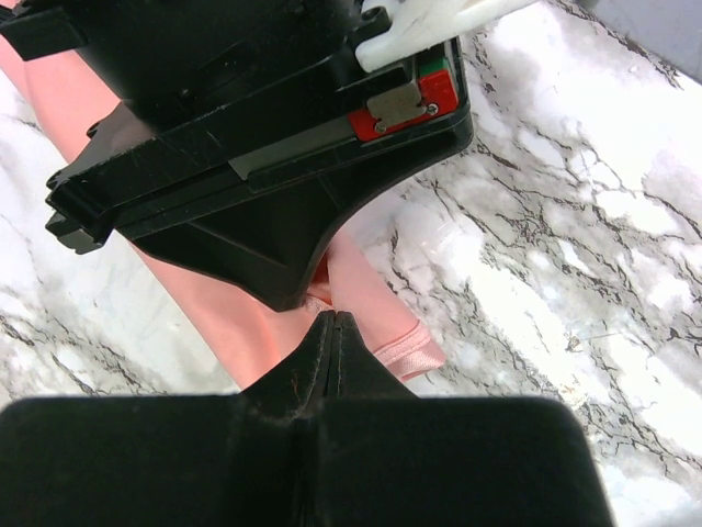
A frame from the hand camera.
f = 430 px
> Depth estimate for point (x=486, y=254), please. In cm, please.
Looks like 19.1 cm.
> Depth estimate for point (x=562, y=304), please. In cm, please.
Looks like 19.0 cm.
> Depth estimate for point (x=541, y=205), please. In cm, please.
Looks like 18.8 cm.
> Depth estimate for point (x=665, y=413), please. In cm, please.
Looks like 18.9 cm.
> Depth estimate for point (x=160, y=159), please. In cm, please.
Looks like 8.7 cm.
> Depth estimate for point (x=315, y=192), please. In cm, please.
Looks like 12.5 cm.
